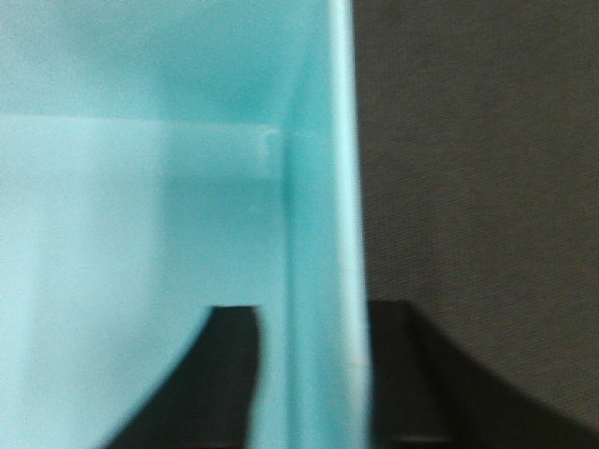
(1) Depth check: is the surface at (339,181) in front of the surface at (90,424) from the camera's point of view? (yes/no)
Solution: Yes.
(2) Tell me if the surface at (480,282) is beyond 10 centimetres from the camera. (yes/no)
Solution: Yes.
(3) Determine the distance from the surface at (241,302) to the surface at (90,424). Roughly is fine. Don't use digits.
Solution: Seven centimetres.
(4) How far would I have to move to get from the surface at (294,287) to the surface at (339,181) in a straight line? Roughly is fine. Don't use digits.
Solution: Ten centimetres.
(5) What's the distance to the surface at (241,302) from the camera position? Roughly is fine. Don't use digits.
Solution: Twenty centimetres.
